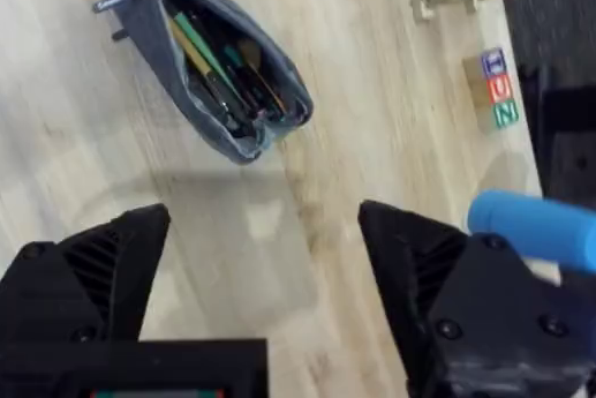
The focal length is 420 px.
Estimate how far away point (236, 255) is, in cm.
46.0
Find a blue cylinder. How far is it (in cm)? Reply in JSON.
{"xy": [544, 230], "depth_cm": 42.6}
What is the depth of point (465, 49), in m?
0.494
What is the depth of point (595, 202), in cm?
165.7
